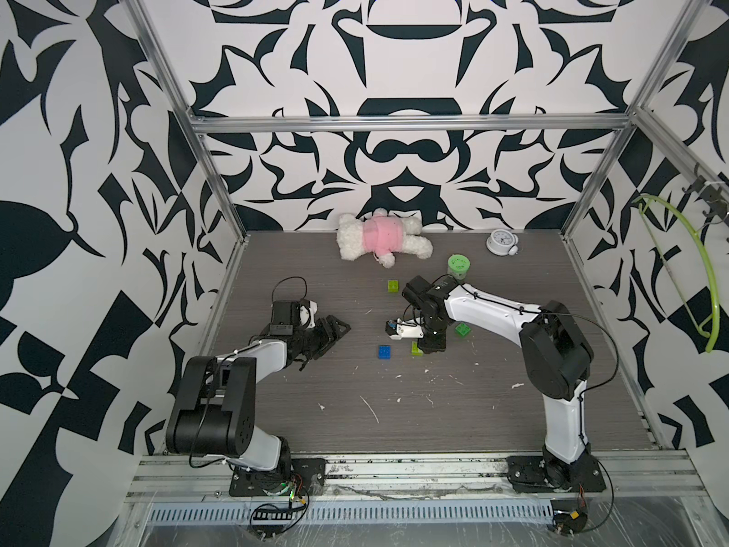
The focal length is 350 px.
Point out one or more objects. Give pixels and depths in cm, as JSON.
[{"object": "white plush teddy pink shirt", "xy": [383, 236], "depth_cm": 109.6}, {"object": "white alarm clock", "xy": [500, 241], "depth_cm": 115.9}]
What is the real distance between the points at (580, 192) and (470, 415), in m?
0.816
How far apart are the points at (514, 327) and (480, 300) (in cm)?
9.2
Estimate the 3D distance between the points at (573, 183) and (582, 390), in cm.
80.7
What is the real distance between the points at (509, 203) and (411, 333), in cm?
63.6
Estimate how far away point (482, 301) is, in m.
0.623
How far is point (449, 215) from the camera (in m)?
1.234
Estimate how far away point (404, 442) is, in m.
0.803
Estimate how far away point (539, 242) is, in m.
1.208
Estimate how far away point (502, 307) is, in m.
0.590
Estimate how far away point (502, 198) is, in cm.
118.2
